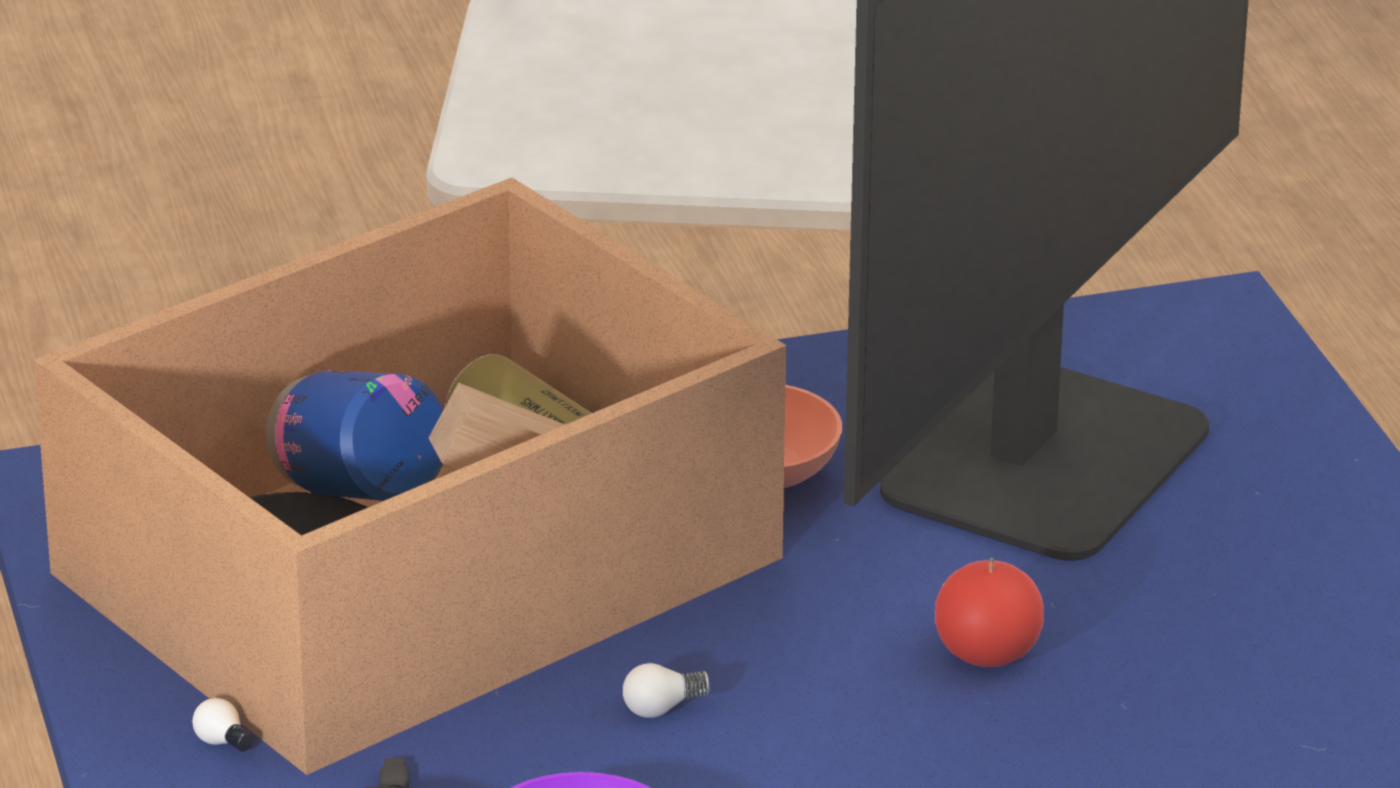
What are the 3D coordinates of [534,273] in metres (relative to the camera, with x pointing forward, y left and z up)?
(3.322, 0.117, 0.085)

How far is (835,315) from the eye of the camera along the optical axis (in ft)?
16.025

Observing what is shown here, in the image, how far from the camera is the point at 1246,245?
501.6 centimetres

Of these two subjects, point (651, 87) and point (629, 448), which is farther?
point (651, 87)

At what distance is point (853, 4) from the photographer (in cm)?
447.7

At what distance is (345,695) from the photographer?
9.826ft

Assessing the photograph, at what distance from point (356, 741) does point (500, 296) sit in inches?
17.70

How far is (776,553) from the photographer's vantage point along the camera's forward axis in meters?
3.214

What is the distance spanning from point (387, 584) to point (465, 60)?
146.1 cm

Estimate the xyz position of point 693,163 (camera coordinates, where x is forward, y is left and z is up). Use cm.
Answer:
(420.4, 0.6, 20.7)

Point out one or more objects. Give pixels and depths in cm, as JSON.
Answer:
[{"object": "bulb", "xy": [221, 725], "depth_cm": 301.0}, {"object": "plug", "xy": [394, 773], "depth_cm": 298.2}]

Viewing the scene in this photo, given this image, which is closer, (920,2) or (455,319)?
(920,2)

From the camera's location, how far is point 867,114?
289.4 cm

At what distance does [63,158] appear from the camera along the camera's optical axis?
5.166 metres

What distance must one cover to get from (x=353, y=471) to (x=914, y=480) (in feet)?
1.367

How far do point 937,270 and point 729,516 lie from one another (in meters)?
0.240

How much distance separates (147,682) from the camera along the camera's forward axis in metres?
3.089

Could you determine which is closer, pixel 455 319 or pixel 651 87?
pixel 455 319
